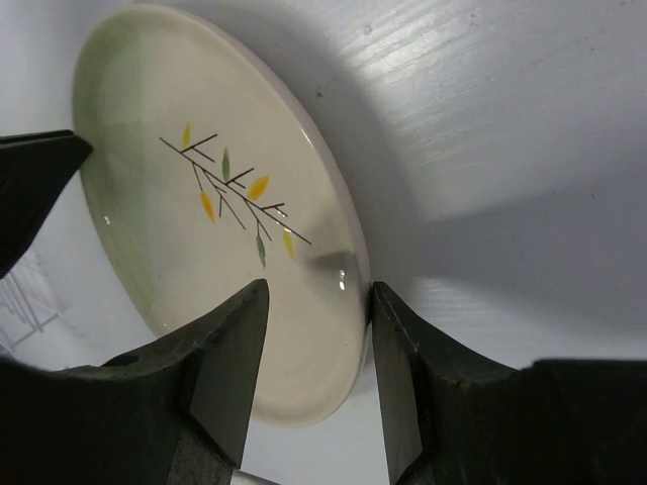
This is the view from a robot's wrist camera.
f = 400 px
Left or right: which way must the jaws travel to line up with the plate at 216,191?
Left.
How far is the plate at 216,191 in front of your fingers, counting only the gripper's forward direction?
5.5cm.
